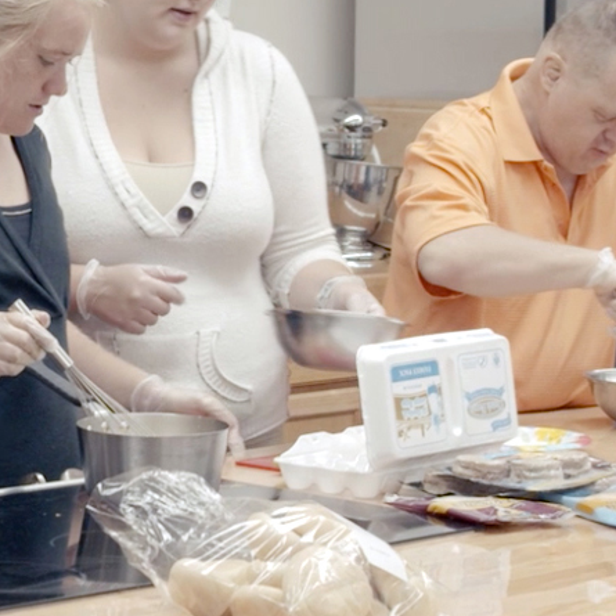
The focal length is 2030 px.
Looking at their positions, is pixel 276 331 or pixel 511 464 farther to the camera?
pixel 276 331

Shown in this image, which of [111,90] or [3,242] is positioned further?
[111,90]

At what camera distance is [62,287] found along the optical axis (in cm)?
226

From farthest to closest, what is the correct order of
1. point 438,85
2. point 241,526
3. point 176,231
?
point 438,85 > point 176,231 > point 241,526

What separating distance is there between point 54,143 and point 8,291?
385mm

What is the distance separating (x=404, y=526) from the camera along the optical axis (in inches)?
80.2

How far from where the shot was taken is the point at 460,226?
2733mm

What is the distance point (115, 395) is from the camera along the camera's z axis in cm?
231

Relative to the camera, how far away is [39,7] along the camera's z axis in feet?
6.95

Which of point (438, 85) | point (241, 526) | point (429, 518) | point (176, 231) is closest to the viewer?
point (241, 526)

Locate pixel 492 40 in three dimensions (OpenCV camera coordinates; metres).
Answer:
(0.38, -0.56, 4.21)

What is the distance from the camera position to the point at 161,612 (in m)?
1.73

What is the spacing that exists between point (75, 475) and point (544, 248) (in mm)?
758

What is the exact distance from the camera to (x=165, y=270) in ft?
7.53

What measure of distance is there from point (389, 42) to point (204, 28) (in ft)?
6.05

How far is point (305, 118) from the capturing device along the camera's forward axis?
2.69 m

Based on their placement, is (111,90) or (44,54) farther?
(111,90)

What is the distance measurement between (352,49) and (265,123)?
2095 mm

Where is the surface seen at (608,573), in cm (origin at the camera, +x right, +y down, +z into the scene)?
(28, 25, 190)

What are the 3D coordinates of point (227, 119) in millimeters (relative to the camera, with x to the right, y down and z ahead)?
(-102, -240, 2597)

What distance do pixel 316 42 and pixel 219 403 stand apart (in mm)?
2491

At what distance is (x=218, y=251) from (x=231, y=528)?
853 millimetres

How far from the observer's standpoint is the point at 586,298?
2866 millimetres
